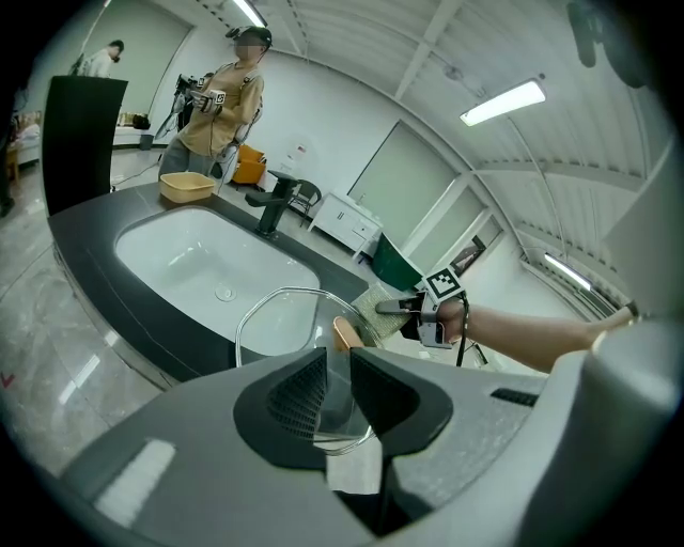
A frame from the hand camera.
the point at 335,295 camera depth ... 0.4 meters
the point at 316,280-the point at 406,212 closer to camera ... the point at 316,280
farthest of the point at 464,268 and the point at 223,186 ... the point at 464,268
